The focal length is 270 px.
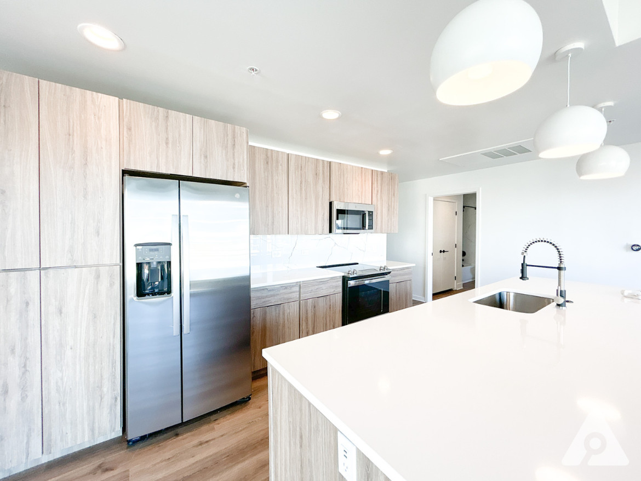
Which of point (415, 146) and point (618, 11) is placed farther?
point (415, 146)

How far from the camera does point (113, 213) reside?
1667mm

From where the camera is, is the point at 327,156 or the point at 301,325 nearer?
the point at 301,325

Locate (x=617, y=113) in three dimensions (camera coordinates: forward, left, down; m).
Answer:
(2.25, -2.52, -1.08)

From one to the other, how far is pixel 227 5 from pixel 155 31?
43 centimetres

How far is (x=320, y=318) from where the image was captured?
2.91 m

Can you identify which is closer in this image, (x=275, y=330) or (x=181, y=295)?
(x=181, y=295)

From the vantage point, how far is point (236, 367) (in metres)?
2.09

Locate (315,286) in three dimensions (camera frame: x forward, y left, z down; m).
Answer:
(2.87, 0.05, 0.50)

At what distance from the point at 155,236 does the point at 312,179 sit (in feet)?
6.07

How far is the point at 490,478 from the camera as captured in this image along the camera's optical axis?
0.54 meters

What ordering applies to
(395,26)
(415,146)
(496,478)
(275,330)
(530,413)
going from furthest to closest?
(415,146) → (275,330) → (395,26) → (530,413) → (496,478)

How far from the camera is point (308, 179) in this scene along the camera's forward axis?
3.12 m

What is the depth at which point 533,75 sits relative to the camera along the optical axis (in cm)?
171

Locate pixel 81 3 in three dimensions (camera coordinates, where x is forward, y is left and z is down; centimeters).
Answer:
(114, 102, -102)

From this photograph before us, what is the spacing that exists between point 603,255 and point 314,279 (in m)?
3.54

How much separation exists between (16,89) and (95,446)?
7.12 feet

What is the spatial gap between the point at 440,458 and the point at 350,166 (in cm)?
326

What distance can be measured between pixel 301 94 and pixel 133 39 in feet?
3.24

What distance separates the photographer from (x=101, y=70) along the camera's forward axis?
64.6 inches

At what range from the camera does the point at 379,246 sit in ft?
14.0

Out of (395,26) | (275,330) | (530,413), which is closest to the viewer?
(530,413)

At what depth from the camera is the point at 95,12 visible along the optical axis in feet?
3.89
